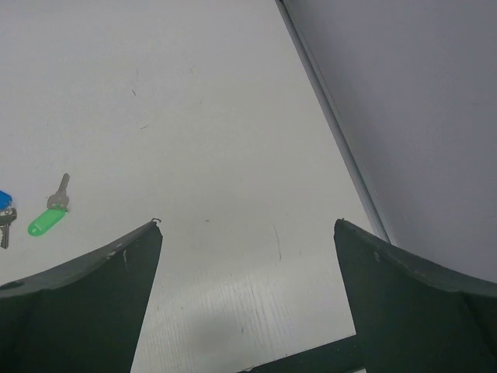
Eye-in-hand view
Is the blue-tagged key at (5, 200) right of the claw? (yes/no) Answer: No
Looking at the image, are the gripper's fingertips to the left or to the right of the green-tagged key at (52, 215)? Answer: Right
